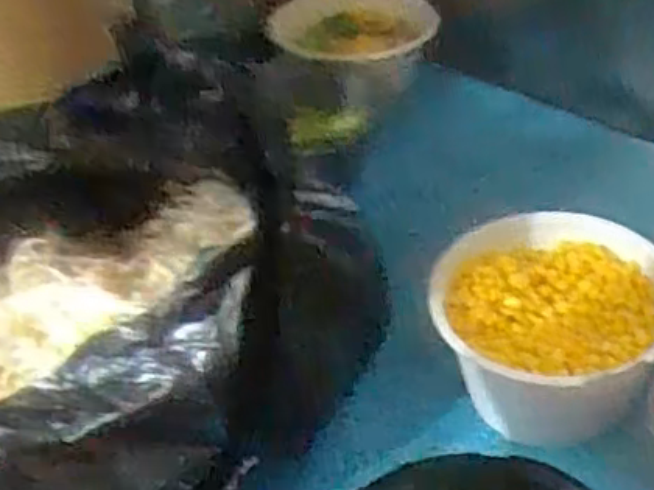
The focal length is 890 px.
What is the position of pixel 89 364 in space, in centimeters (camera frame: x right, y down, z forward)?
(-12.2, 6.6, 52.7)

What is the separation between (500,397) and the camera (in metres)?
0.636

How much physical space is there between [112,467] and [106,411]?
3.8 cm

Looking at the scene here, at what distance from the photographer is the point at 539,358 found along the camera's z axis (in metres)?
0.566

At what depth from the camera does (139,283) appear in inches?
29.19

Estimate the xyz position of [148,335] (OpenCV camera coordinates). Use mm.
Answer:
(-92, 50, 524)

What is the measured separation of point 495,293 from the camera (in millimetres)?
618

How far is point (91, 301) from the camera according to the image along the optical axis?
26.96 inches

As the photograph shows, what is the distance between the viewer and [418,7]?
96.6cm

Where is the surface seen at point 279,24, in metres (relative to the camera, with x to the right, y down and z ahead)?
(-0.043, -0.243, 1.060)

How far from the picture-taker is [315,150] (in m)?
0.929

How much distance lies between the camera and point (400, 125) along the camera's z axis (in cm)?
96.6

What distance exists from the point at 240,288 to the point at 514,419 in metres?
0.239

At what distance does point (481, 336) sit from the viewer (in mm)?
601
